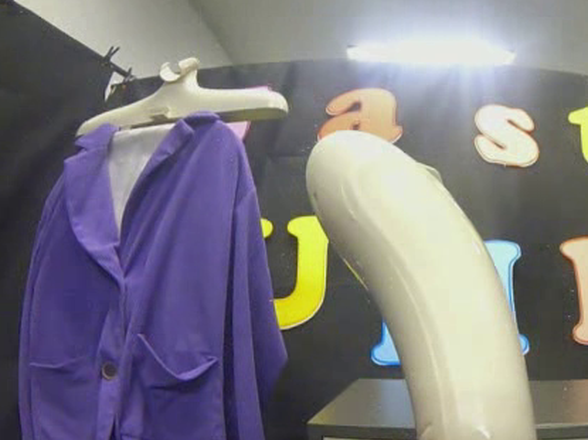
The camera is separated from the surface at (x=187, y=17) by 2.8 meters.
The estimated distance from the surface at (x=187, y=17) to the surface at (x=398, y=396) is 3.1 meters.
The surface at (x=398, y=396) and the surface at (x=346, y=426) differ in depth, and the closer of them is the surface at (x=346, y=426).
Between the surface at (x=255, y=50) and the surface at (x=393, y=412), the distance is 3.4 meters.
The straight-line distance between the surface at (x=527, y=79) and the surface at (x=346, y=426) is 1.2 meters.
Of the surface at (x=393, y=412) and the surface at (x=527, y=79), the one sitting further away is the surface at (x=527, y=79).
The z-distance from the camera to the surface at (x=255, y=50) is 3.4 meters.
